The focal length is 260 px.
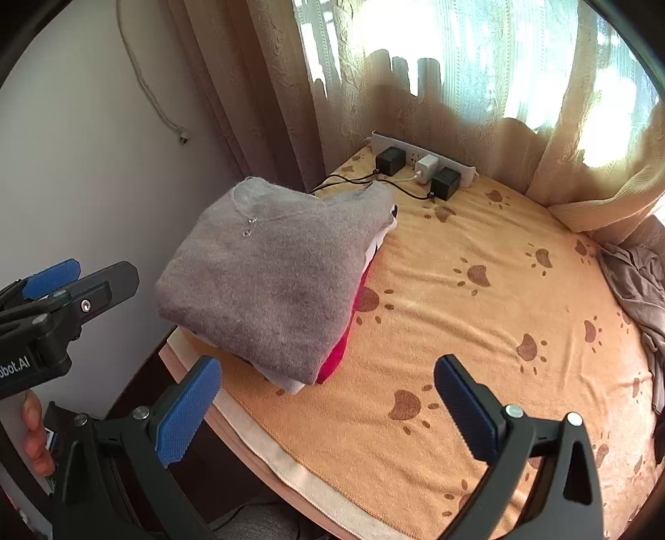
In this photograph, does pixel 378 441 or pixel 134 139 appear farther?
pixel 134 139

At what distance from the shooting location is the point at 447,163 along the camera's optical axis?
425 mm

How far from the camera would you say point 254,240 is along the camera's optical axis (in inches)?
10.03

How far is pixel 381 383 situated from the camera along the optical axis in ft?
0.949

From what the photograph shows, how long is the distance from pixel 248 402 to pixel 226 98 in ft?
2.613

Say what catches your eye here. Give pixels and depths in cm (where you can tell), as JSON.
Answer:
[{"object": "red garment", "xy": [334, 360]}, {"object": "orange paw-print cloth", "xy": [477, 315], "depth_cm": 30.9}]

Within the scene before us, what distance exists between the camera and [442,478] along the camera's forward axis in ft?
0.687

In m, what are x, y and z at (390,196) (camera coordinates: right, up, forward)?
(0.083, 0.113, 0.314)

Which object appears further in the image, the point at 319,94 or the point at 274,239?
the point at 319,94

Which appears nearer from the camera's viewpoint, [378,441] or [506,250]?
[378,441]

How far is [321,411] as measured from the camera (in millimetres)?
283

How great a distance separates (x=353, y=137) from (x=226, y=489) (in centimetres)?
133.3

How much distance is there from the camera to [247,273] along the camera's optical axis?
241 mm

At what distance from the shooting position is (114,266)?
0.308 feet

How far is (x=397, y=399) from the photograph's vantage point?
0.275 metres

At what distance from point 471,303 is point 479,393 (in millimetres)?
291

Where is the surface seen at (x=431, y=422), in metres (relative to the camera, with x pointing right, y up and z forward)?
(0.123, -0.164, 0.251)

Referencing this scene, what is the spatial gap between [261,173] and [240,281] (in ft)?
2.443
